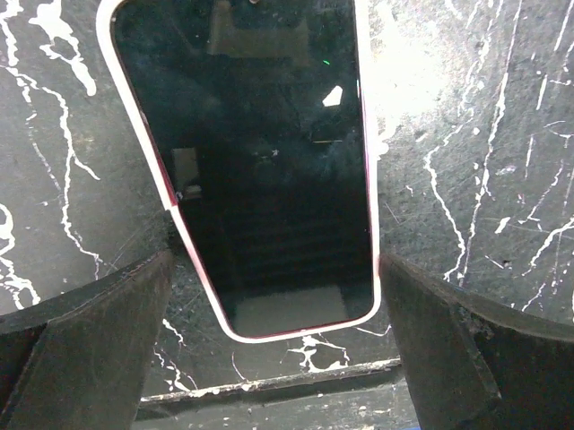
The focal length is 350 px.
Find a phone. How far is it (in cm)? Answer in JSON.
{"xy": [252, 161], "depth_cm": 12.2}
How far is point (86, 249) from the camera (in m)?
0.149
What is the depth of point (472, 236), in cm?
16.1
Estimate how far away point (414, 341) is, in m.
0.114
